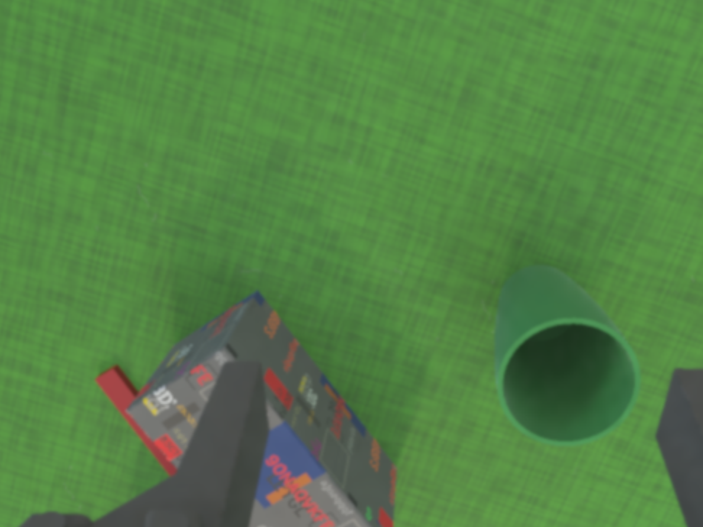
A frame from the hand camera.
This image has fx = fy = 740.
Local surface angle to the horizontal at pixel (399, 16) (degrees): 0
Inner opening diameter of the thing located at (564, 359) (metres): 0.045
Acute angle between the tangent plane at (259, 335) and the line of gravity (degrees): 0
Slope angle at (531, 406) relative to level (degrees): 86
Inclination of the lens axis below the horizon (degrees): 70
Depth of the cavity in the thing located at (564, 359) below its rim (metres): 0.066
